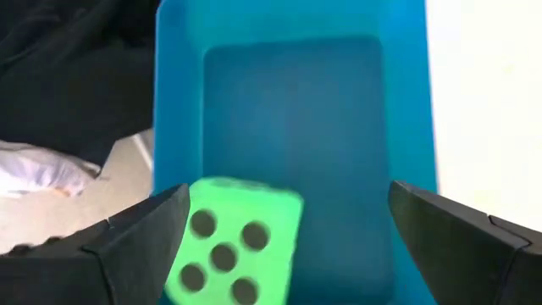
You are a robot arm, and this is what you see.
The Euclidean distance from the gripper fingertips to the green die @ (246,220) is 10cm.
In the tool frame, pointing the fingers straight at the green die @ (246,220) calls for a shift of 3cm to the left and 6cm down.
